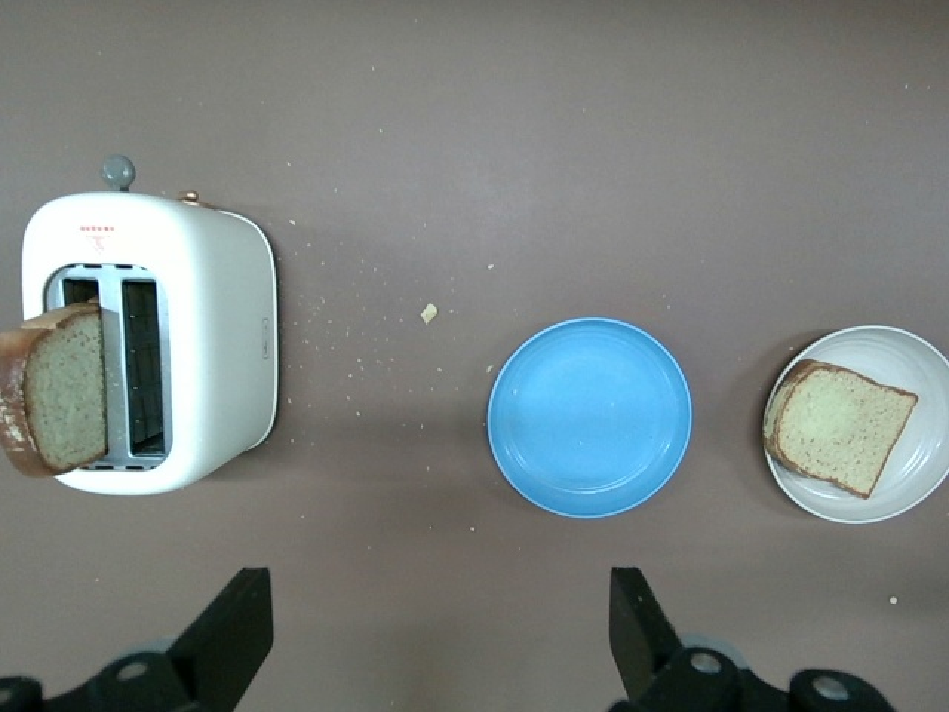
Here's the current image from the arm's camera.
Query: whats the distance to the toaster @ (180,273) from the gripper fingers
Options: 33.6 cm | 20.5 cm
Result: 33.6 cm
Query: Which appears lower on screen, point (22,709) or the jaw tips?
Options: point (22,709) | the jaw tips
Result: point (22,709)
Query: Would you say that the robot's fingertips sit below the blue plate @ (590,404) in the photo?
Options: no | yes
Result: yes
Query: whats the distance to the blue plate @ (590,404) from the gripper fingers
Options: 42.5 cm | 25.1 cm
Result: 42.5 cm
